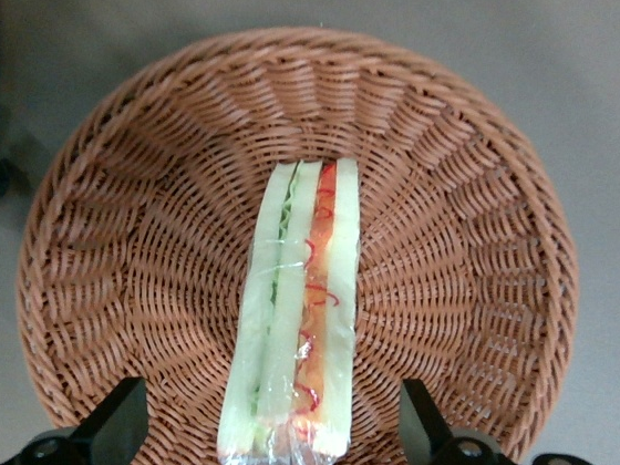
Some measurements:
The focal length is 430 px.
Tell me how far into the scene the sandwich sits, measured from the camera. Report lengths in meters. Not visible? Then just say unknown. 0.175
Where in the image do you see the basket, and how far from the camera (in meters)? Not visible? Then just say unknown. (461, 230), 0.261 m
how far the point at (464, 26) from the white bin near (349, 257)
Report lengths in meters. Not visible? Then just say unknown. unknown
